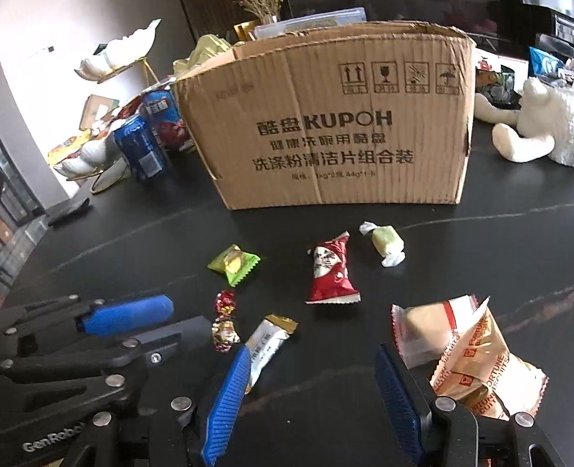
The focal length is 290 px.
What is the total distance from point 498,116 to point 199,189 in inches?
17.46

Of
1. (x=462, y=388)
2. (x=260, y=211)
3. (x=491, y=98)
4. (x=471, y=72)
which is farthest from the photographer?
(x=491, y=98)

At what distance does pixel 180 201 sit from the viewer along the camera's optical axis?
1.161ft

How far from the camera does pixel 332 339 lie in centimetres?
17.2

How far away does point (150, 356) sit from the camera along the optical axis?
103 millimetres

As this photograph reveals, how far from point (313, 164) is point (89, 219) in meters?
0.434

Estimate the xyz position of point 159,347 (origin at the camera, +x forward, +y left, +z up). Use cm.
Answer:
(10.9, 5.7, -4.8)

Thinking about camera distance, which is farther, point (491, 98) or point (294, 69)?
point (491, 98)

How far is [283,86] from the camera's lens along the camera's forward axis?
7.33 inches

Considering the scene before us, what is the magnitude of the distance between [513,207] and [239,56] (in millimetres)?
343

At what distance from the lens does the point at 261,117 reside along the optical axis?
210 millimetres

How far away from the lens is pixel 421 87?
0.160 m

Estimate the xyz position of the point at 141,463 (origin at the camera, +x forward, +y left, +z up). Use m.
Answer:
(0.132, 0.109, -0.154)

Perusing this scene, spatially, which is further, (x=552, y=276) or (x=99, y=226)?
(x=99, y=226)

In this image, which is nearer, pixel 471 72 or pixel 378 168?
pixel 471 72

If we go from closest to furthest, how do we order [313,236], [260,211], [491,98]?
[313,236] → [260,211] → [491,98]

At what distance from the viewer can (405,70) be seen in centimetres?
15.5

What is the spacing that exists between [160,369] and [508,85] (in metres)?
0.616

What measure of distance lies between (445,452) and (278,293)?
6.73 inches

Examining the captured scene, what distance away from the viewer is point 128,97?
7.503ft

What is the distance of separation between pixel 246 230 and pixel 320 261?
100 millimetres

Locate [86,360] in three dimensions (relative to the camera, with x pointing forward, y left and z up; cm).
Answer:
(8.1, 7.8, -4.4)

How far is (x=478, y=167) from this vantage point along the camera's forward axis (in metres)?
0.262
